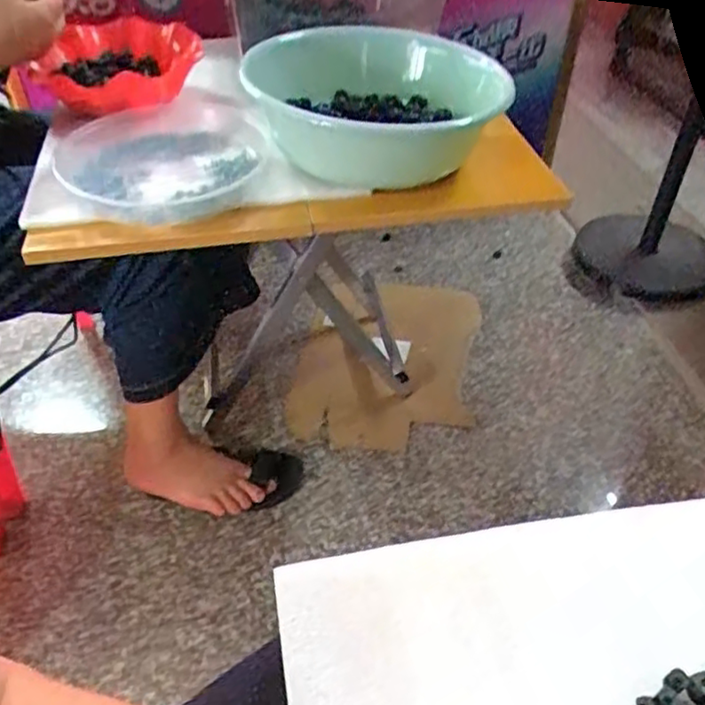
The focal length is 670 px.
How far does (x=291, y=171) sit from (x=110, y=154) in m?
0.274

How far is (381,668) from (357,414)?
2.988 ft

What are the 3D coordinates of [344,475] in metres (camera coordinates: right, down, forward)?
(-0.013, 0.212, 1.149)

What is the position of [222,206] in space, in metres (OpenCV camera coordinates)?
(-0.152, -0.170, 0.775)

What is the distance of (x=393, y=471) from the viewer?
114.6 centimetres

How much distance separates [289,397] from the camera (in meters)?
1.295

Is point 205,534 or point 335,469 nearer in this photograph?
point 205,534

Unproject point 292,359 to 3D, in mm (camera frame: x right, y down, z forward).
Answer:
(-130, 14, 1446)

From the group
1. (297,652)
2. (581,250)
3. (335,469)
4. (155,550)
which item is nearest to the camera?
(297,652)

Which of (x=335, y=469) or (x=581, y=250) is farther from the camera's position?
(x=581, y=250)

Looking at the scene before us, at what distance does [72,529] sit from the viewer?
105.9cm

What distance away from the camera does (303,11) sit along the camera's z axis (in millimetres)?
1203

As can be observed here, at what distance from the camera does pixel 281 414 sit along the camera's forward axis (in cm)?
123.1

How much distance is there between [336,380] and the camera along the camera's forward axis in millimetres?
1362

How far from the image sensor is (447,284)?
159.8 centimetres

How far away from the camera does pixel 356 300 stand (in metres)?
1.484

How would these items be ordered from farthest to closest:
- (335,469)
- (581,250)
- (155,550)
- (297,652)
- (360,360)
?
(581,250)
(360,360)
(335,469)
(155,550)
(297,652)

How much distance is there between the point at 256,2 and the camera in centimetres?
105.3

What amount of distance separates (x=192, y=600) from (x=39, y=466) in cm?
40.0

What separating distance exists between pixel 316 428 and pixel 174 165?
1.793ft

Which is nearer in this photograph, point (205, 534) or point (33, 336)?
point (205, 534)

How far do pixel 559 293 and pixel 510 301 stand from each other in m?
0.131

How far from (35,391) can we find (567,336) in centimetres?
110.7
